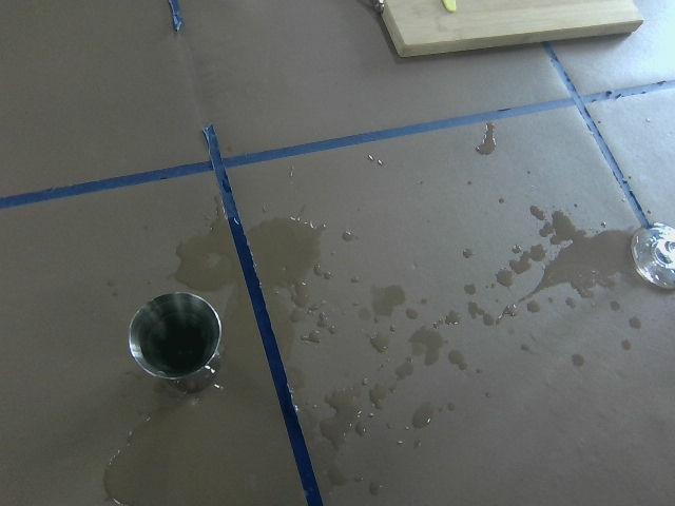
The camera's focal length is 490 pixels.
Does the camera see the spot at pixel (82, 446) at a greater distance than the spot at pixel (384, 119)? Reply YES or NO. NO.
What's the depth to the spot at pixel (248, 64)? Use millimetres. Approx. 476 millimetres.
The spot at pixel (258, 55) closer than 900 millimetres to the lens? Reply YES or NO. YES.
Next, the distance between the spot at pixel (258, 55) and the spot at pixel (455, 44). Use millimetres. Approx. 208 millimetres.
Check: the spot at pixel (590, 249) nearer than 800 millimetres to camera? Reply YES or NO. YES.
